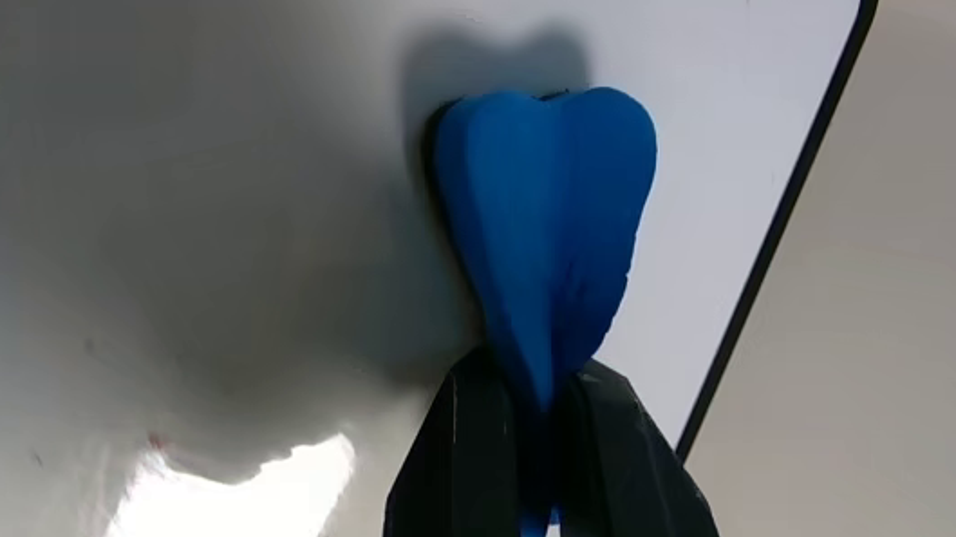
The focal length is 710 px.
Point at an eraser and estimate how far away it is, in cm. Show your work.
Position in the image: (546, 217)
Opposite edges: (541, 99), (553, 398)
Span in the image = sqrt((553 - 541)^2 + (398 - 99)^2) = 299 px
Actual span: about 4.4 cm
Depth = focal length * actual span / span in the image = 710 * 4.4 / 299 = 10.4 cm
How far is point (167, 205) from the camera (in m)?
0.094
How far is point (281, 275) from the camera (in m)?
0.108
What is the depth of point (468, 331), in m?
0.138
